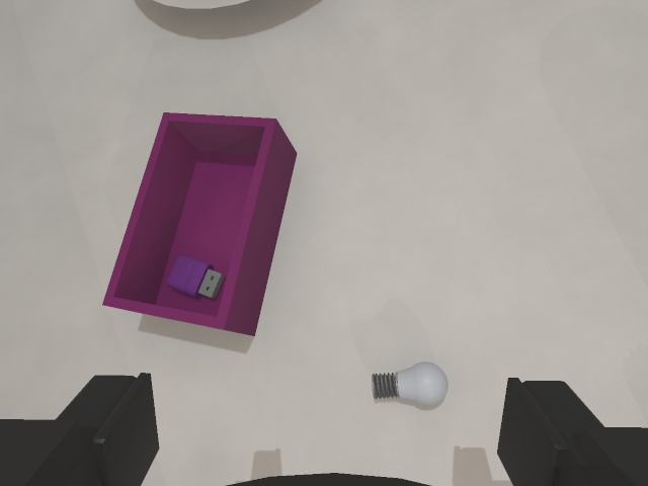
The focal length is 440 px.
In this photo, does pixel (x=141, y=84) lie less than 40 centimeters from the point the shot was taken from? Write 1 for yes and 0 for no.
1
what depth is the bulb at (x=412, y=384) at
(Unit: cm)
That's 19.7 centimeters.
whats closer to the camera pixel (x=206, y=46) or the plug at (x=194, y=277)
The plug at (x=194, y=277) is nearer.
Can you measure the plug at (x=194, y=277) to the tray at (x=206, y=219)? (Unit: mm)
About 39 millimeters apart.
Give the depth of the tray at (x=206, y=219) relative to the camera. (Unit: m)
Roughly 0.262 meters from the viewpoint.
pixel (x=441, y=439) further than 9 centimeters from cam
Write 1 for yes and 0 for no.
1
